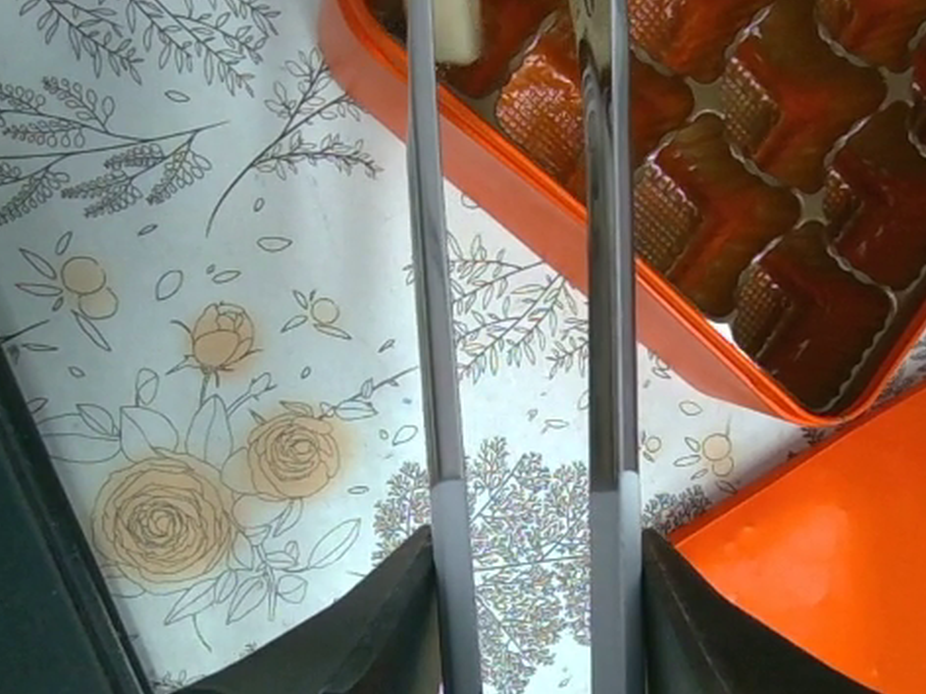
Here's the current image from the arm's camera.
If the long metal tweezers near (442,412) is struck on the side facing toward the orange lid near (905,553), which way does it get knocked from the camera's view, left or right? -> left
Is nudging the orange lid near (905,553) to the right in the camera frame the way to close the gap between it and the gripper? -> no
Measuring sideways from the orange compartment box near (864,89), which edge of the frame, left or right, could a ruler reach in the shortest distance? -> right
